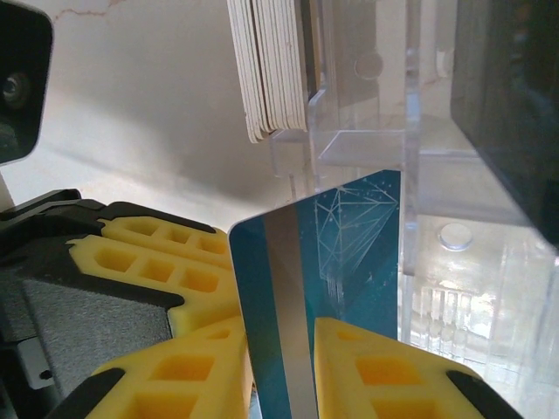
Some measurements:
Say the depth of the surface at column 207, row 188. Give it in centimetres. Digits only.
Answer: 17.2
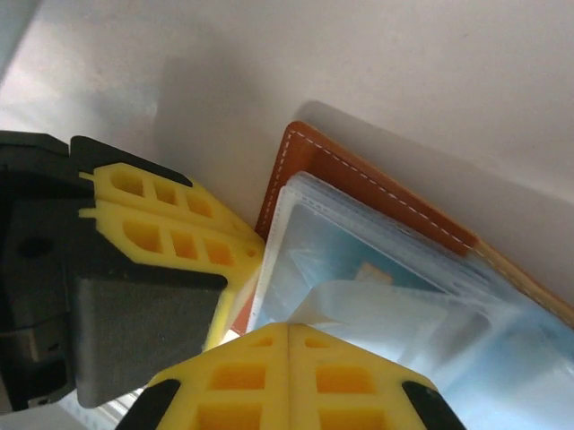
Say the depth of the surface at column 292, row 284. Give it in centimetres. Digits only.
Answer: 11.2
